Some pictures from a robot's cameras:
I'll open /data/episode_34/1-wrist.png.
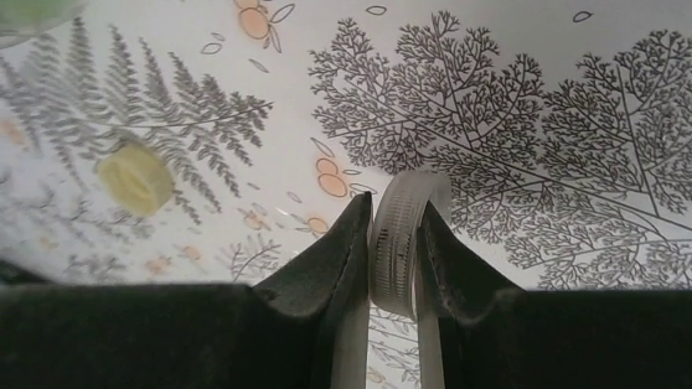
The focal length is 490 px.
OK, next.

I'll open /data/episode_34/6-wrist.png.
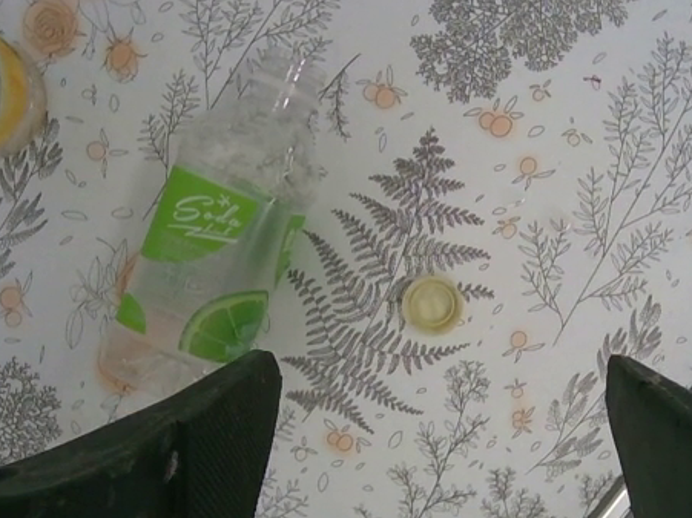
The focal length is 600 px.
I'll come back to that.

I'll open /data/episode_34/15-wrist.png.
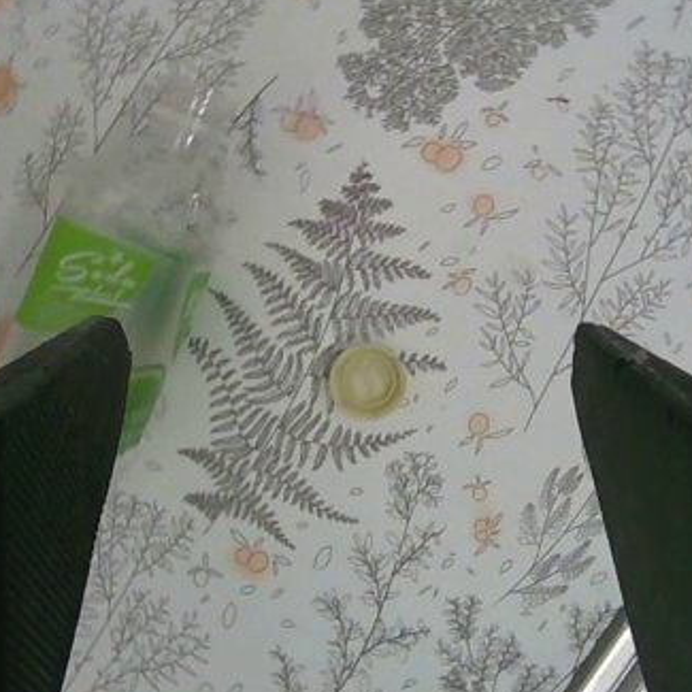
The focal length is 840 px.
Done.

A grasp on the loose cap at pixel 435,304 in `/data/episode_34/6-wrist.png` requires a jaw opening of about 3.2 cm.
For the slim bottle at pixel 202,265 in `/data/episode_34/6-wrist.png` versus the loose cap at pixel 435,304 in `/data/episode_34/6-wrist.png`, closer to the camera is the slim bottle.
